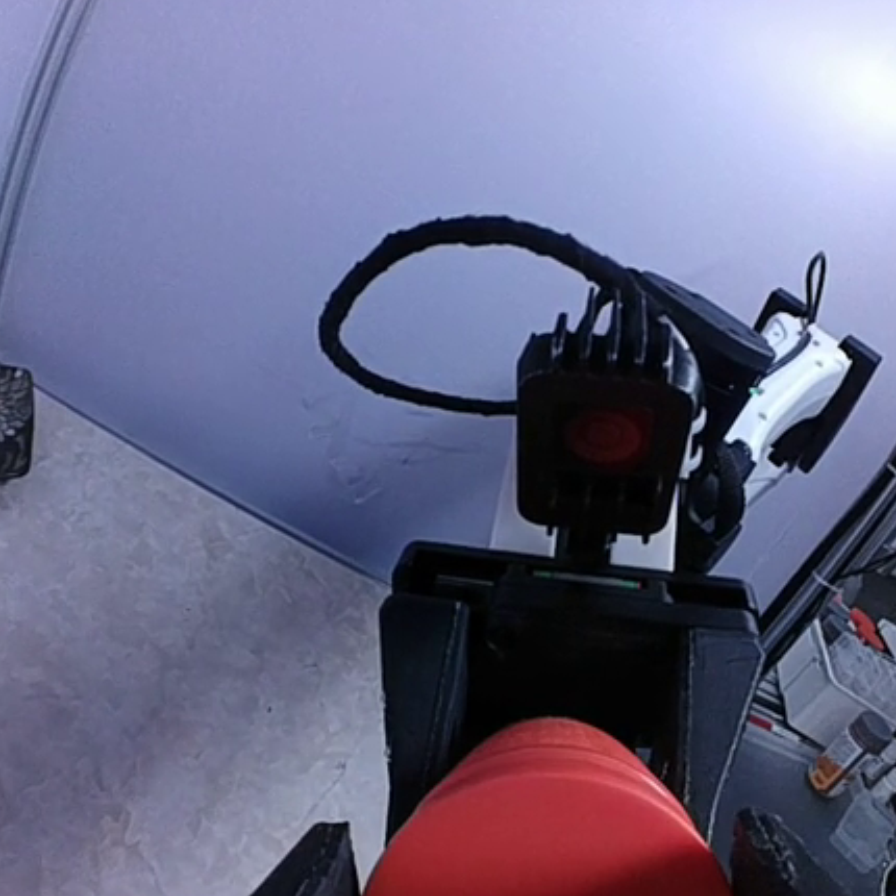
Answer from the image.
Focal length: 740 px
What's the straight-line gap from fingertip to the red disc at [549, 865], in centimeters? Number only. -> 1.2
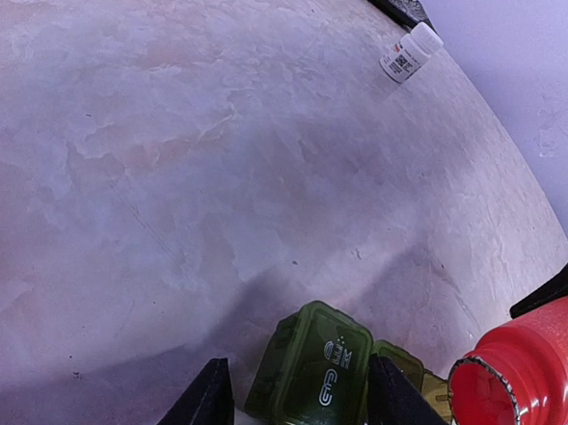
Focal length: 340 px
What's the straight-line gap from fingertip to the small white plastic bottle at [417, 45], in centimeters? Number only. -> 28.2
